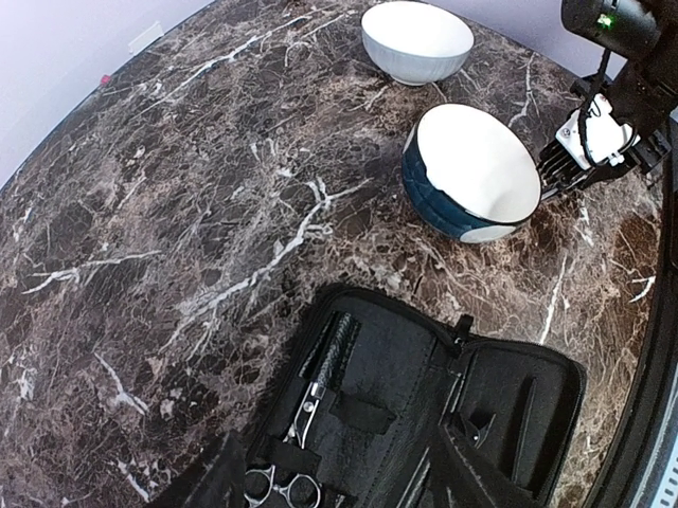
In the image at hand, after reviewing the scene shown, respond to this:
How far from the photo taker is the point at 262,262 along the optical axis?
0.945ft

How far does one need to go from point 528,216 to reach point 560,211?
0.366ft

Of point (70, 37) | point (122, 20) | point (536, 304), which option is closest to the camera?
point (536, 304)

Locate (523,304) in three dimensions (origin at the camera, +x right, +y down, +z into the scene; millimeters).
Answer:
(160, 41, 270)

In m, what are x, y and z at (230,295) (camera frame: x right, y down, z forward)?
(-0.078, 0.032, 0.278)

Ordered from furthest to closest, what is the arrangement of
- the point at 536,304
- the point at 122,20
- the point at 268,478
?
the point at 122,20 > the point at 536,304 > the point at 268,478

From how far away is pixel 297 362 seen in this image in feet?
0.821

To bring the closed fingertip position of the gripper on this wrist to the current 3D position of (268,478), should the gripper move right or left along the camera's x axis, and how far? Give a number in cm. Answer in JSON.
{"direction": "left", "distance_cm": 4.4}

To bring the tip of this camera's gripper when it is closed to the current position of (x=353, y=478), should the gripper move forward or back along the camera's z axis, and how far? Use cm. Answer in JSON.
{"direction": "forward", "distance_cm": 12.3}

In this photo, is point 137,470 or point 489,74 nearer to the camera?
point 137,470

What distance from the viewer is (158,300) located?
27.6cm

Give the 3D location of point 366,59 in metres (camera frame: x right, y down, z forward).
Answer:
(0.043, -0.233, 0.390)

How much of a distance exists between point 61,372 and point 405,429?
28.9 cm

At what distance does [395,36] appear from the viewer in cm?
35.5

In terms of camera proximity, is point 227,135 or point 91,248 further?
point 227,135

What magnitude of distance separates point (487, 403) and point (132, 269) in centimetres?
30.5

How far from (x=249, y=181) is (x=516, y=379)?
0.901 feet

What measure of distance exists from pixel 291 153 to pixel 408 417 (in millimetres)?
247

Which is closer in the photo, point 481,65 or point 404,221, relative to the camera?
point 404,221

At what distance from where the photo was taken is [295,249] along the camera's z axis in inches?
11.51

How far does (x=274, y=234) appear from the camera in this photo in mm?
298

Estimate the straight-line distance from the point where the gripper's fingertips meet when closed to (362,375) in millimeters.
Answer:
159

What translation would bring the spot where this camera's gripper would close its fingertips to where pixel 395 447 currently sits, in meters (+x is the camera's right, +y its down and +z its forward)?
(0.043, 0.078, 0.131)

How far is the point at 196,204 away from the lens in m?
0.311

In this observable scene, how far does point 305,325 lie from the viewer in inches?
10.50

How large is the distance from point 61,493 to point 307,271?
29.7 cm

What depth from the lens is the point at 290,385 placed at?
0.242 metres
